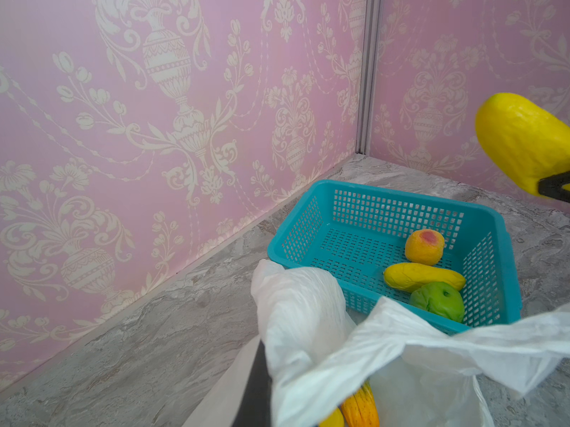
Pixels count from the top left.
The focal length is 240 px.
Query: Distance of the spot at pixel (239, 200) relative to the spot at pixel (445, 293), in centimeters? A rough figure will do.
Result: They're about 49 cm apart.
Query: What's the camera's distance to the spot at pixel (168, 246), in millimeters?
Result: That's 558 mm.
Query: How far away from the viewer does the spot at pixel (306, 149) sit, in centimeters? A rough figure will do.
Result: Depth: 77 cm.
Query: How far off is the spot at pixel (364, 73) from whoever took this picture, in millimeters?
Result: The depth is 808 mm.
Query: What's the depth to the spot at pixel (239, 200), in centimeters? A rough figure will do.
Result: 66 cm.
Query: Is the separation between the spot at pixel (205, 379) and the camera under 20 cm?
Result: no
